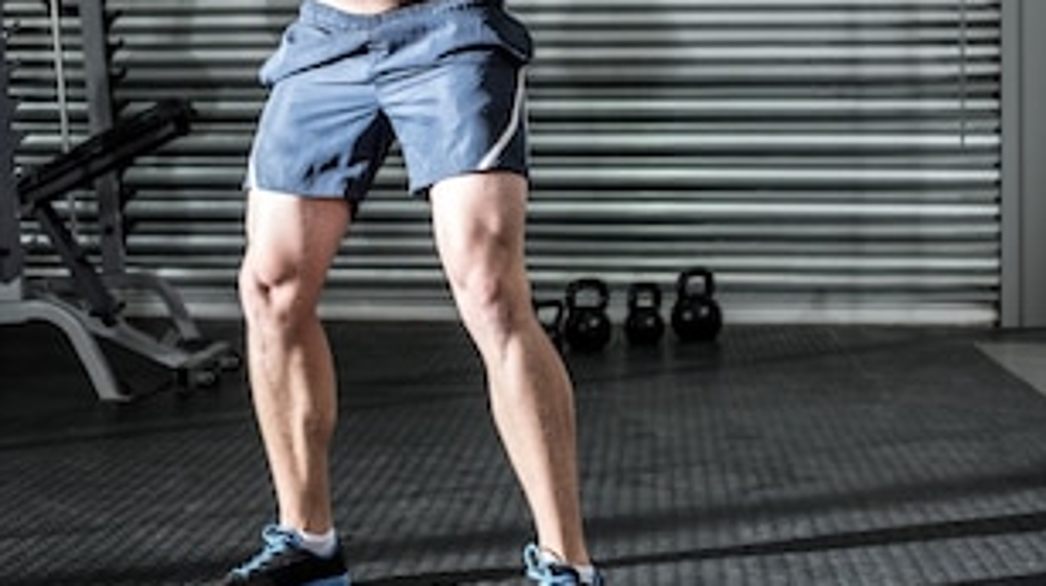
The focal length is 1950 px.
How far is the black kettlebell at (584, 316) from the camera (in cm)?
501.2
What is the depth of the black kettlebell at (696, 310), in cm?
517.2
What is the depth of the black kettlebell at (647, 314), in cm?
511.7
